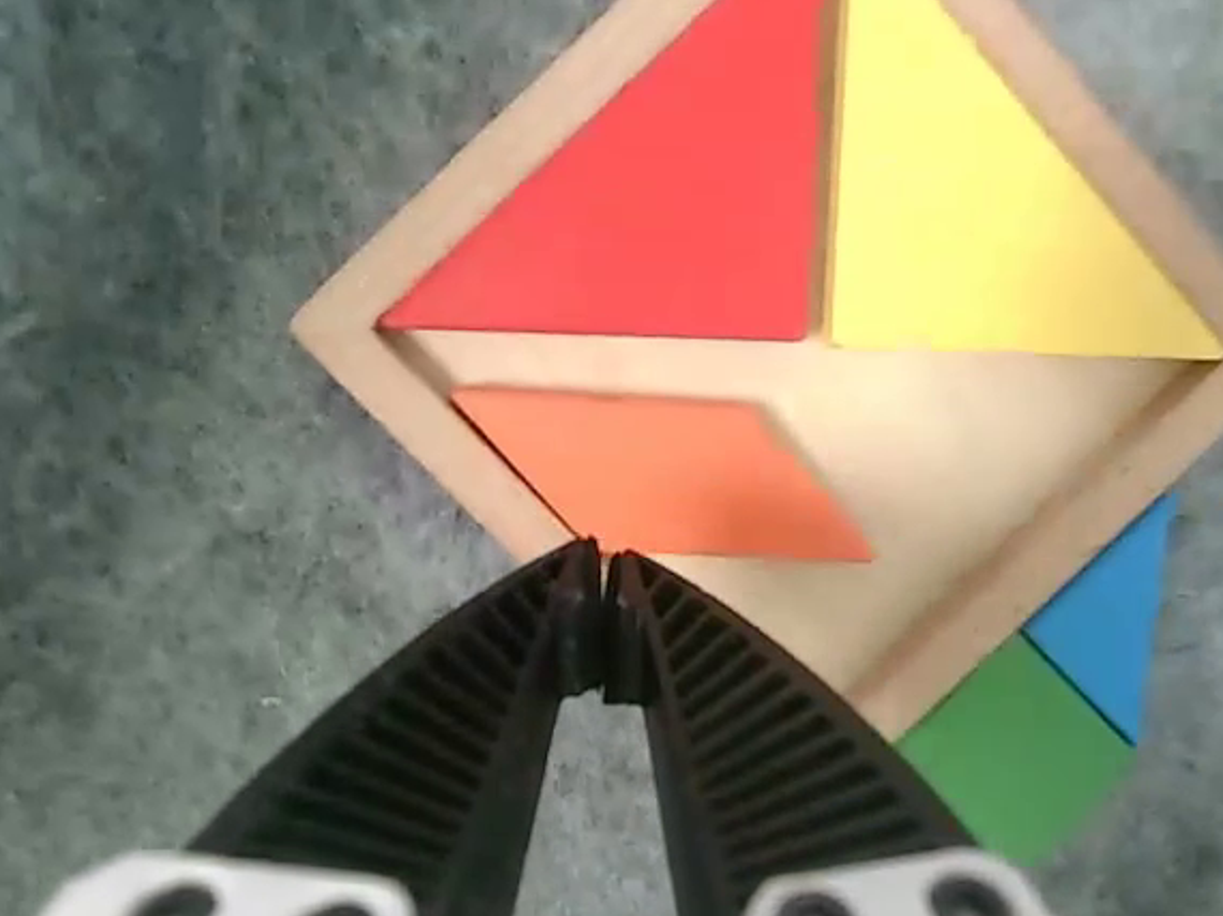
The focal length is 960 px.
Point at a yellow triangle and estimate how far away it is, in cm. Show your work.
Position in the image: (973, 239)
Edge pixels: (827, 310), (1044, 131)
Size in pixels = √((1044 − 827)² + (310 − 131)²) = 281 px
Actual size ≈ 4.6 cm
Depth = focal length × actual size / size in pixels = 960 × 4.6 / 281 = 15.7 cm
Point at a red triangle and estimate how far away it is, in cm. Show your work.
Position in the image: (668, 222)
Edge pixels: (599, 112), (806, 330)
Size in pixels = √((806 − 599)² + (330 − 112)²) = 301 px
Actual size ≈ 4.8 cm
Depth = focal length × actual size / size in pixels = 960 × 4.8 / 301 = 15.3 cm
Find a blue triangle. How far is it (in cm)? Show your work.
Position in the image: (1097, 625)
Edge pixels: (1050, 602), (1156, 619)
Size in pixels = √((1156 − 1050)² + (619 − 602)²) = 107 px
Actual size ≈ 2.0 cm
Depth = focal length × actual size / size in pixels = 960 × 2.0 / 107 = 17.9 cm
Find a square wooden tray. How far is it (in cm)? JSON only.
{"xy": [1022, 462], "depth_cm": 17.3}
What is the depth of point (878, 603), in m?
0.17
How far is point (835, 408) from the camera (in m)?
0.17
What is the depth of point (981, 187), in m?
0.16
